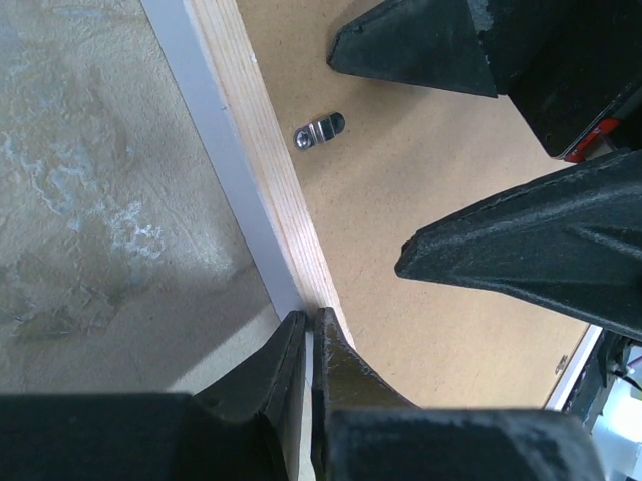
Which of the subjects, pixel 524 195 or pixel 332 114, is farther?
pixel 332 114

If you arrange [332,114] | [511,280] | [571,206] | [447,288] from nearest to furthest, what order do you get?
[571,206]
[511,280]
[332,114]
[447,288]

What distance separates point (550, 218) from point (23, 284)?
0.12 meters

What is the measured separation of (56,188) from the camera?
10.7cm

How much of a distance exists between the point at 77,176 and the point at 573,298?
129 millimetres

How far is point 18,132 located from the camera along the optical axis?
3.96 inches

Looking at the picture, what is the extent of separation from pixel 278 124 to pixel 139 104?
0.04 meters

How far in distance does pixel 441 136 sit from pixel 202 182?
12.0 centimetres

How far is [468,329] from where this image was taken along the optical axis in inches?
9.97

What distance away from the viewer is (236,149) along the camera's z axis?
11.9 centimetres

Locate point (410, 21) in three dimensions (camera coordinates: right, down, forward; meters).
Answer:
(0.028, -0.069, 0.135)

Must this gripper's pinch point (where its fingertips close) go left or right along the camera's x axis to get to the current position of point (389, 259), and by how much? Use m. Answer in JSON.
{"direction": "right", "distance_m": 0.034}

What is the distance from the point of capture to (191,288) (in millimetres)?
136

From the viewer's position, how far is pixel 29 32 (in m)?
0.10

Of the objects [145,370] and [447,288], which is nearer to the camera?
[145,370]

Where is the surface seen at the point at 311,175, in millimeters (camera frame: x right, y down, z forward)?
(-3, -22, 151)

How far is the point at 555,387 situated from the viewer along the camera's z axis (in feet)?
1.28

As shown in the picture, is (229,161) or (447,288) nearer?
(229,161)

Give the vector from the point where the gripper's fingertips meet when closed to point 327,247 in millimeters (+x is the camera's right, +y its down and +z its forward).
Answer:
(6, -24, 13)

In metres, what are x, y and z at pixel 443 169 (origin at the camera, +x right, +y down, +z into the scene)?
(0.060, -0.034, 0.208)

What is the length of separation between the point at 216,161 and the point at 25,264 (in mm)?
55

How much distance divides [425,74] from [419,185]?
0.06 metres

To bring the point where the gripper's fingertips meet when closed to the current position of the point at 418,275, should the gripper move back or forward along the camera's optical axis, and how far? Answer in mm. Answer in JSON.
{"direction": "back", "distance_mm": 50}

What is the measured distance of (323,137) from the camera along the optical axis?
0.15 metres

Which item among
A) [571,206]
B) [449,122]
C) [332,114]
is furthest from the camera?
[449,122]

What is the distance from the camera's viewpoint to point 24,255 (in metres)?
0.10

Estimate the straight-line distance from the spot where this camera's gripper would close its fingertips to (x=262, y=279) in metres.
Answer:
0.02
